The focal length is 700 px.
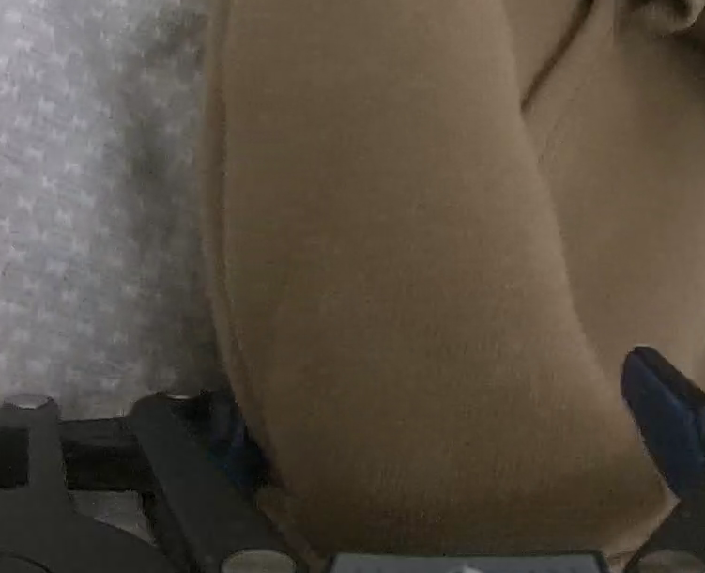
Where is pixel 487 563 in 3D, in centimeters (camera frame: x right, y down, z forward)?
(1.2, 2.7, 6.5)

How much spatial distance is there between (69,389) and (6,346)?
16 millimetres

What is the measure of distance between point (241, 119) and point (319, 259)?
26 mm

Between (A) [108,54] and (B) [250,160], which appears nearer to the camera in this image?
(B) [250,160]

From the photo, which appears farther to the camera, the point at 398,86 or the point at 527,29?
the point at 527,29

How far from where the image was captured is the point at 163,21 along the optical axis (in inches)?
5.88

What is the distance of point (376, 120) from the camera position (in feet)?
0.344

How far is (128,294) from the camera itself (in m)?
0.144

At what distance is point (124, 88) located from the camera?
14.4 cm

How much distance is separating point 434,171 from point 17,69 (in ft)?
0.297

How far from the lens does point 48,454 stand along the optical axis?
87 mm

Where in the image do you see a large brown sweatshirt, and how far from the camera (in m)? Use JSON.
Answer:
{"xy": [433, 133], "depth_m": 0.105}

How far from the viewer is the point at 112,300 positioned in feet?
0.465

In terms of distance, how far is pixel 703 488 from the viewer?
2.86 inches

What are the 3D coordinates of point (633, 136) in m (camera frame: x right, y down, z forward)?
(0.091, -0.049, 0.216)

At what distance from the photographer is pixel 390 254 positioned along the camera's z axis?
105 millimetres

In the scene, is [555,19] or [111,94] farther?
[555,19]
